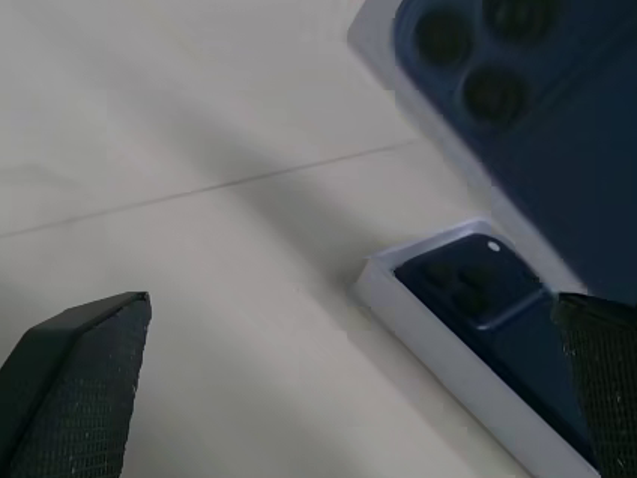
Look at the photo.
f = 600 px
Give me the depth of point (x=206, y=157). No need to be exact. Tell me briefly.
Roughly 29 cm from the viewpoint.
Order point (x=308, y=149) and point (x=559, y=102) by distance to the camera: which is closest? Tell me briefly.
Point (x=559, y=102), I think.
Range to point (x=230, y=275)? No need to be exact. Tell me briefly.
Looks like 23 cm.
Hey, which is nearer the camera, point (x=434, y=409) or point (x=483, y=14)? Tell me briefly.
That's point (x=483, y=14).
Tell me how far into the scene point (x=96, y=372) sits, measured from the camera. No need to be exact. Tell me briefly.
Its depth is about 8 cm.
From point (x=230, y=275), how far is point (x=559, y=102)? No need to be exact. Tell me briefly.
It comes to 13 cm.
